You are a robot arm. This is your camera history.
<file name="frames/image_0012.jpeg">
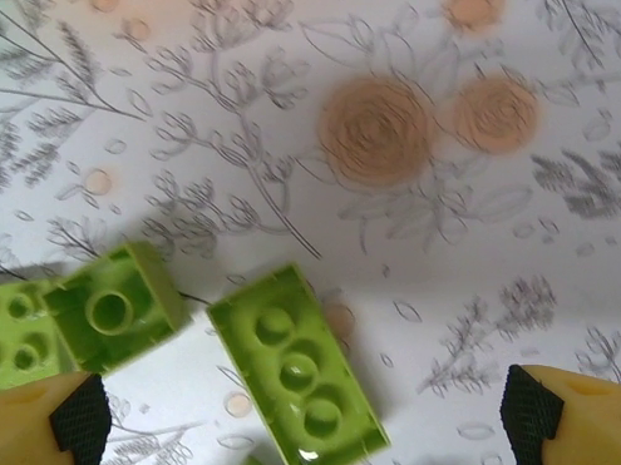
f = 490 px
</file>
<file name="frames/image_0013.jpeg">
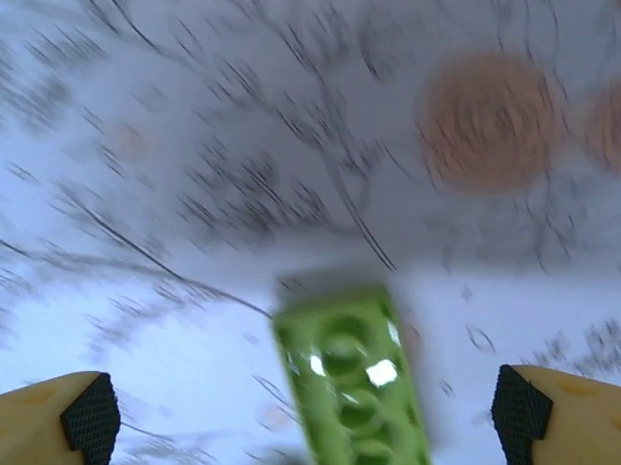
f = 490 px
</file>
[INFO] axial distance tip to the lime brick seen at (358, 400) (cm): 2.8
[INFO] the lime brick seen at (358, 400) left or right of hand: right
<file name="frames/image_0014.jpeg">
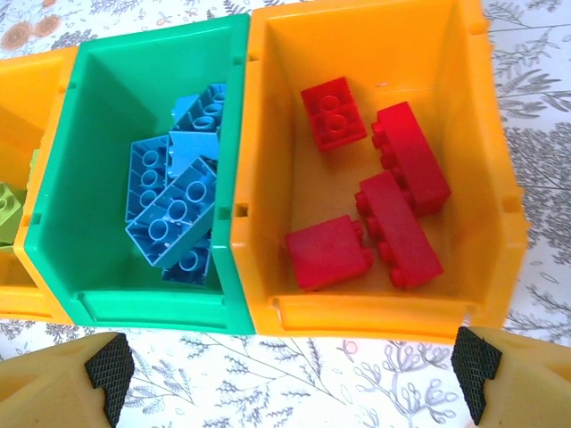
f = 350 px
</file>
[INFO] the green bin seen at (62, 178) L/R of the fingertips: left
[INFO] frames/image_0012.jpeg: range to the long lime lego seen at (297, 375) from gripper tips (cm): 6.4
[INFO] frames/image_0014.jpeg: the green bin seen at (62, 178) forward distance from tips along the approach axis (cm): 12.3
